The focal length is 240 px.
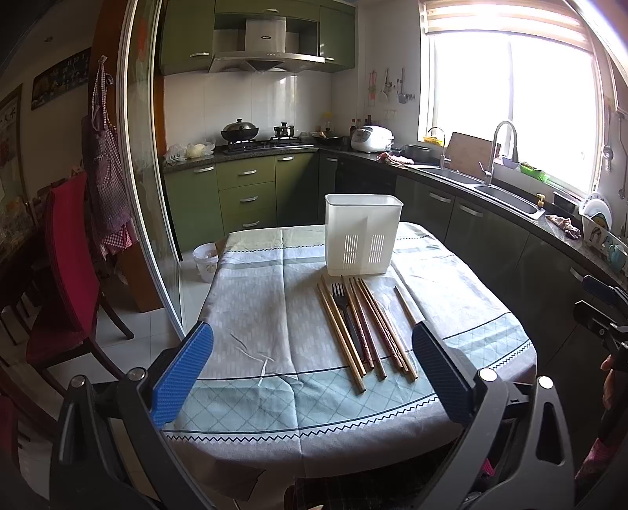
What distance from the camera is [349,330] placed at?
37.5cm

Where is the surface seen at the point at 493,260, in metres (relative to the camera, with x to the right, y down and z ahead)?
(0.806, 0.013, 0.850)

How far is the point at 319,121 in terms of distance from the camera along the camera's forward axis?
91.45 inches

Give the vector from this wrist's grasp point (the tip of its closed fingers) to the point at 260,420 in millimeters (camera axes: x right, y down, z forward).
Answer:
(-63, 166, 113)

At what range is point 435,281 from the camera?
0.483 m

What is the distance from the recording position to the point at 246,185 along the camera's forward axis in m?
1.793

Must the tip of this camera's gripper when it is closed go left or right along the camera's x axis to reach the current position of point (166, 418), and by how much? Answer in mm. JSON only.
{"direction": "left", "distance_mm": 53}

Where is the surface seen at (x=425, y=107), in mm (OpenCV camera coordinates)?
(898, -1191, 1494)

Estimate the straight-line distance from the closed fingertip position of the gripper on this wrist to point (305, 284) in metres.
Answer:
0.350

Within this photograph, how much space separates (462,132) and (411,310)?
1.671 m

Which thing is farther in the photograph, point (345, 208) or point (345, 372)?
point (345, 208)

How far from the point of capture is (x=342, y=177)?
5.660 ft

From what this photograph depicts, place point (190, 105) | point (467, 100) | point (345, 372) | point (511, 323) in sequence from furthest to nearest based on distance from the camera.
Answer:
point (190, 105), point (467, 100), point (511, 323), point (345, 372)

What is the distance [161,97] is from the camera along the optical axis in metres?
1.430

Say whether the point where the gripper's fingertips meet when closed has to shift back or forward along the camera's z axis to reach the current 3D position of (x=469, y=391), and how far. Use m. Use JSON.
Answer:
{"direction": "back", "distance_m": 0.071}

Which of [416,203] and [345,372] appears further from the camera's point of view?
[416,203]

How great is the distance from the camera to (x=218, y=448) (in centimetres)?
20.1

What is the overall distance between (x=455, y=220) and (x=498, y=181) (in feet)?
1.949

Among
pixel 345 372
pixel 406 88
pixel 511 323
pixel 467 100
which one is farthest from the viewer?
pixel 406 88

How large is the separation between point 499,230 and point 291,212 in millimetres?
1662

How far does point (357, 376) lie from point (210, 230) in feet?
5.951

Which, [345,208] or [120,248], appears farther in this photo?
[120,248]

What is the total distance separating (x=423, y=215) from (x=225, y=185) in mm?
1402

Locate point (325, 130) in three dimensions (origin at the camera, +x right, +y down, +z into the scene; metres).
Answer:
(0.142, -1.309, 2.243)

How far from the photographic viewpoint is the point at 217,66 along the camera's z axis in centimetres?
144.3

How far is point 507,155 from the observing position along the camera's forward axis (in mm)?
1074

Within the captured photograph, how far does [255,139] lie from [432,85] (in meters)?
1.691
